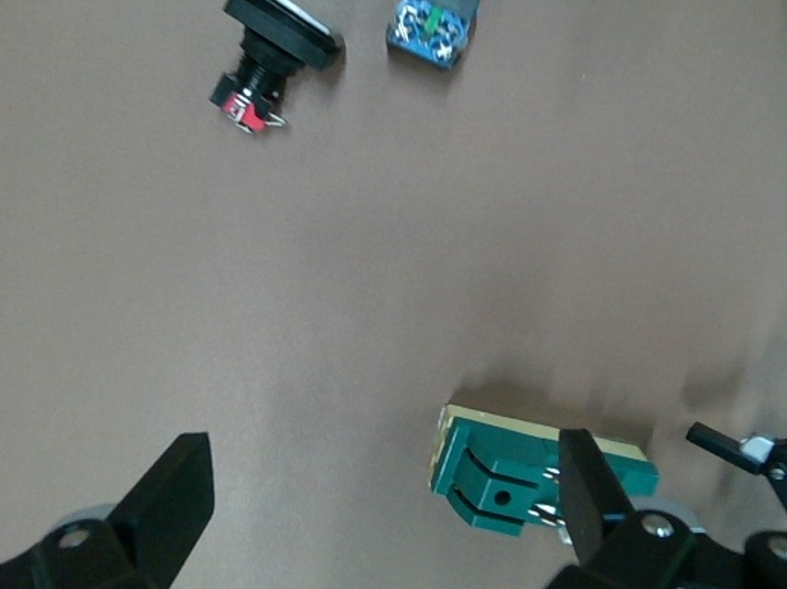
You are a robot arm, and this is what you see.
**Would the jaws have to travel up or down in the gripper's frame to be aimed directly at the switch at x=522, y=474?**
down

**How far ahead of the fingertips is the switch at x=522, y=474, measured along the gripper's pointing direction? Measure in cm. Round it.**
roughly 12 cm

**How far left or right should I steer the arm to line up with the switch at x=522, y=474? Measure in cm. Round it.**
6 cm to the right

